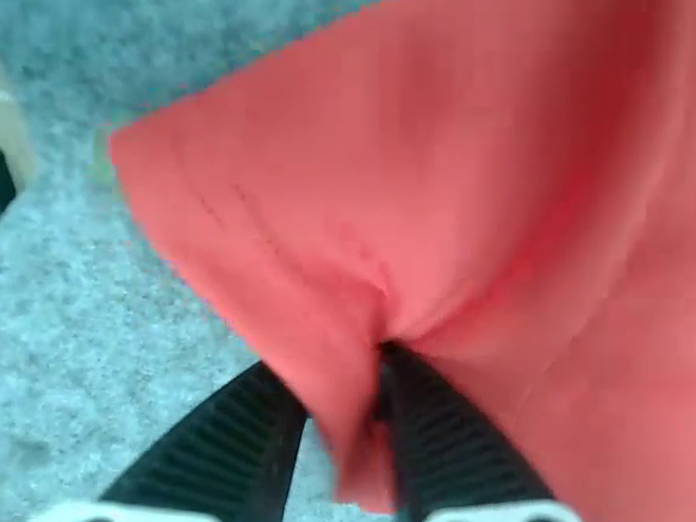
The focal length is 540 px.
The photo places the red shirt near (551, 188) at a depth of 0.099 m.
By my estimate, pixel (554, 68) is 0.088 m from the camera.
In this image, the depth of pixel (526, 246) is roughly 0.105 m.
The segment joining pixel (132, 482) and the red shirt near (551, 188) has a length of 0.086 m.
